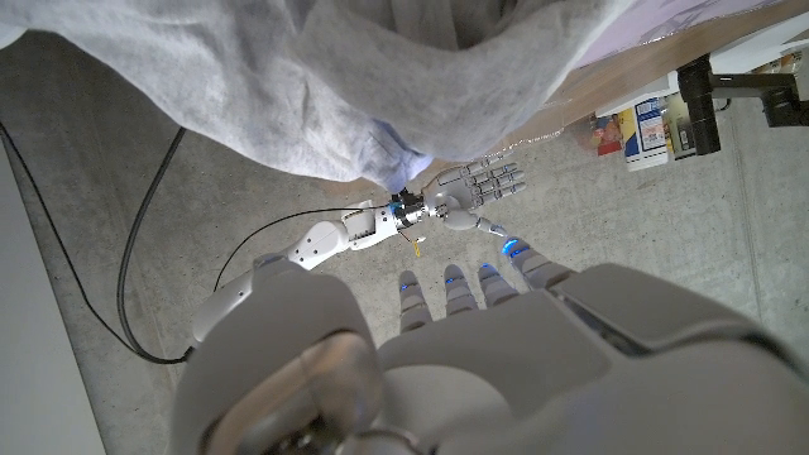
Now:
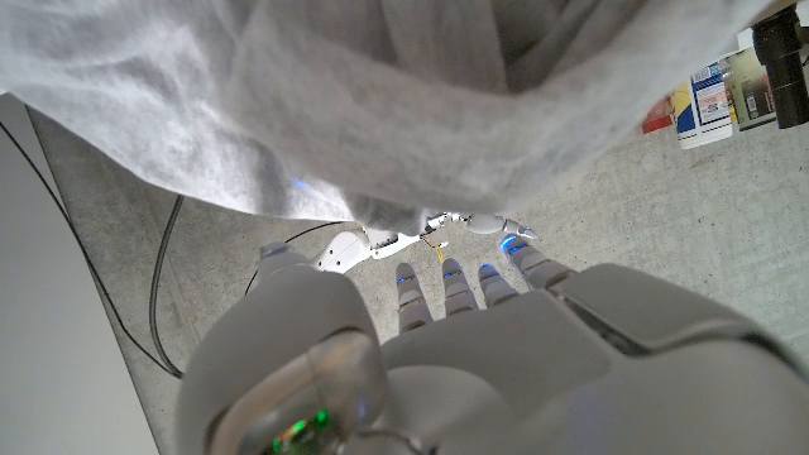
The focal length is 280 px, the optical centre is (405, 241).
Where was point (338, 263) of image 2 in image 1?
[315, 252]
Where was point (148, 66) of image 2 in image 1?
[206, 31]
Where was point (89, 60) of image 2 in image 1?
[170, 19]
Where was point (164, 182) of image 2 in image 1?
[199, 126]
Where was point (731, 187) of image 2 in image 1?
[668, 208]
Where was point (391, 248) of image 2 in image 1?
[369, 240]
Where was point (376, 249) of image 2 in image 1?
[354, 240]
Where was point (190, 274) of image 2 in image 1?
[155, 262]
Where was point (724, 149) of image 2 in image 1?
[664, 175]
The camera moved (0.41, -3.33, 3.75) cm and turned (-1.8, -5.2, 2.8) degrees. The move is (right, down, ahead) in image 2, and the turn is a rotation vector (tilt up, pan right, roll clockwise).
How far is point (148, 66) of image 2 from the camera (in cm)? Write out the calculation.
In image 1: (206, 31)
Lens distortion: small, but non-square pixels can throw off triangulation
Depth by eye ≈ 9.3 cm
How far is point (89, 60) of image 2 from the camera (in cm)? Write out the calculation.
In image 1: (170, 19)
Lens distortion: small, but non-square pixels can throw off triangulation
Depth by eye ≈ 8.3 cm
